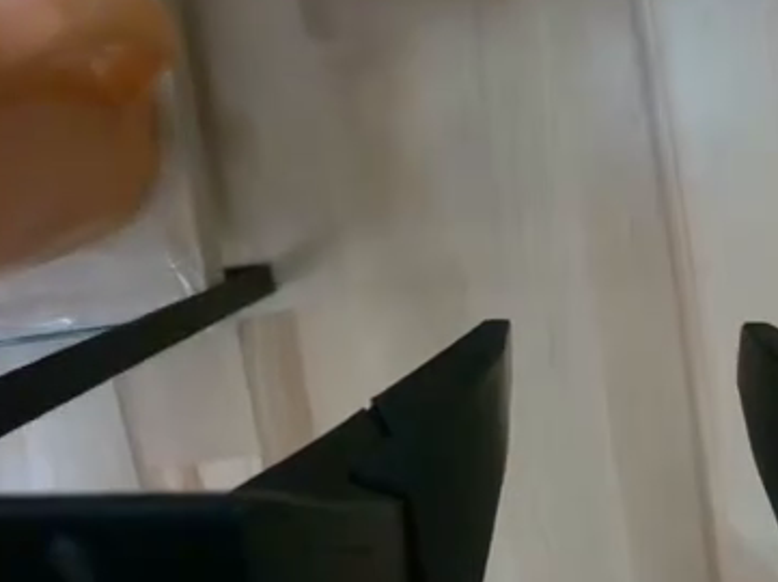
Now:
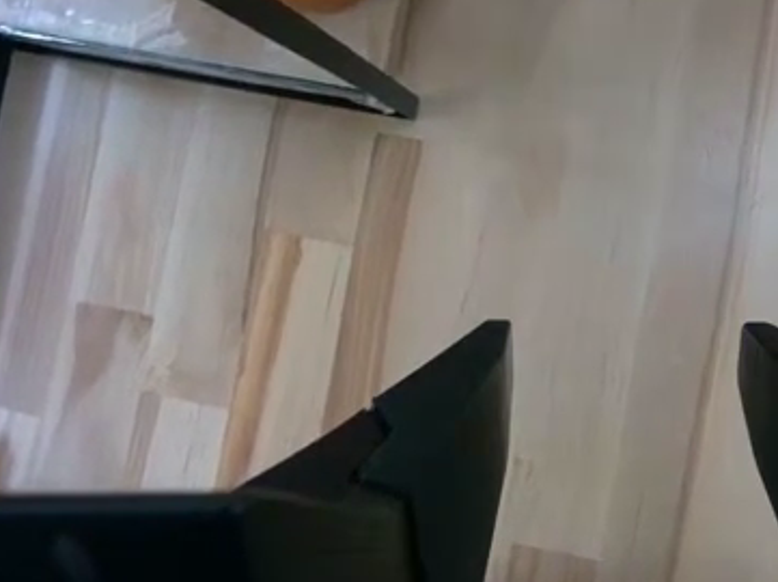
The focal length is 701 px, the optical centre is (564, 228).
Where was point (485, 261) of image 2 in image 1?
hidden
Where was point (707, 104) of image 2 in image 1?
[606, 162]
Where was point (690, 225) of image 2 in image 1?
[630, 305]
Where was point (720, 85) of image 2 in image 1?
[613, 135]
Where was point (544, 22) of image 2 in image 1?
[384, 126]
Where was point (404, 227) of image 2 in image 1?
[308, 413]
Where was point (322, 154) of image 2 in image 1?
[181, 362]
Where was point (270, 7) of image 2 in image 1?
out of view
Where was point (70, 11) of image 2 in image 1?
out of view
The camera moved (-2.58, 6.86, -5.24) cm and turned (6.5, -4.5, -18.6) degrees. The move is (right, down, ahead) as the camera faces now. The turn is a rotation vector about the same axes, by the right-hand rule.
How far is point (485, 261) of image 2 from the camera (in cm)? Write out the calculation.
Match in image 1: hidden, so can't triangulate
Estimated depth: about 31.3 cm
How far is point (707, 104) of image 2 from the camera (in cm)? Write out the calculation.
Match in image 1: (606, 162)
Lens distortion: small
Corrected for the turn = (606, 162) rotated by (-6.5, 4.5, 18.6) degrees = (667, 266)
Parallax in y = 266 - 104 = 162 px
Pixels from centre = 266 - 228 = 38 px
Depth = (focal length * move down - pixels from centre * move ahead) / parallax = (701 * 6.86 - 38 * (-5.24)) / 162 = (4808.86 - (-199.12)) / 162 = 5007.98 / 162 = 30.9 cm
